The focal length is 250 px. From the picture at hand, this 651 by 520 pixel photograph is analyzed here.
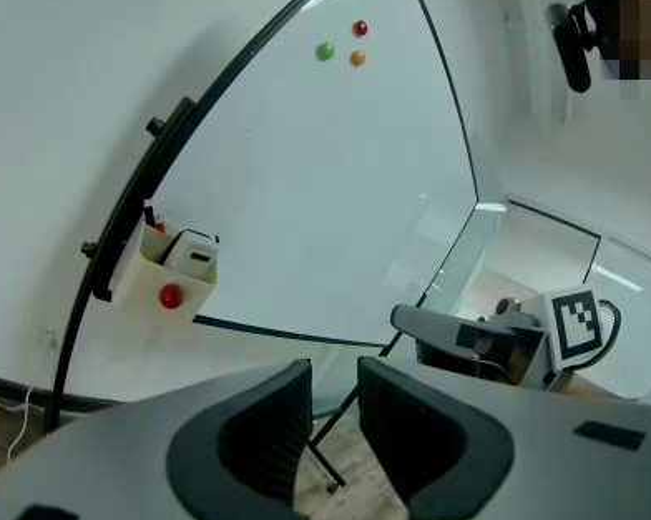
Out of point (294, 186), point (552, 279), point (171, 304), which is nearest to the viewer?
point (171, 304)

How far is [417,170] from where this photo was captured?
69.0 centimetres

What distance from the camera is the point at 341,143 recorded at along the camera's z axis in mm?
477

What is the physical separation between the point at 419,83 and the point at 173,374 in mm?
1315

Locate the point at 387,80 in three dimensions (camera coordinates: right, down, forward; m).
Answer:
(0.140, -0.400, 0.473)

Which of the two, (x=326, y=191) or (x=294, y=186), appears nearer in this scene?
(x=294, y=186)

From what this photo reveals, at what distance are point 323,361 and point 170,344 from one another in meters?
0.97

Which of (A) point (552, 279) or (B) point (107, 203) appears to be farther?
(A) point (552, 279)

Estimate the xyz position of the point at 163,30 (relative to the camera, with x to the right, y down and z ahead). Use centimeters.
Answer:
(-40.4, -55.8, 41.0)

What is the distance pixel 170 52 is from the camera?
1.475 feet

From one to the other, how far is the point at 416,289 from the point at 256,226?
855 millimetres

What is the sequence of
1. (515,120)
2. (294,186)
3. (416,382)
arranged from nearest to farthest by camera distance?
(416,382) < (294,186) < (515,120)

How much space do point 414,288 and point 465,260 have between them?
3.561ft

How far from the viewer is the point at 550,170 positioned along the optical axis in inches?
71.09

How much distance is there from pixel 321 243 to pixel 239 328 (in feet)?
0.87

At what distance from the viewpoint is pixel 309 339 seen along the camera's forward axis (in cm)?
73.0

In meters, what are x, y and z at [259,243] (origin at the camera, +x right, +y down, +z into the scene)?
(-0.125, -0.031, 0.466)

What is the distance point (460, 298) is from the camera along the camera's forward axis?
2.12 m

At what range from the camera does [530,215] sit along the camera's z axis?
80.18 inches

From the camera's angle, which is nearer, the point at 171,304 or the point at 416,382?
the point at 416,382

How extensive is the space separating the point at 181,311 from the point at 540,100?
10.366 feet

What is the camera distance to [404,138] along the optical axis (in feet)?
1.95

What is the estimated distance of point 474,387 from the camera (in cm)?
7.7
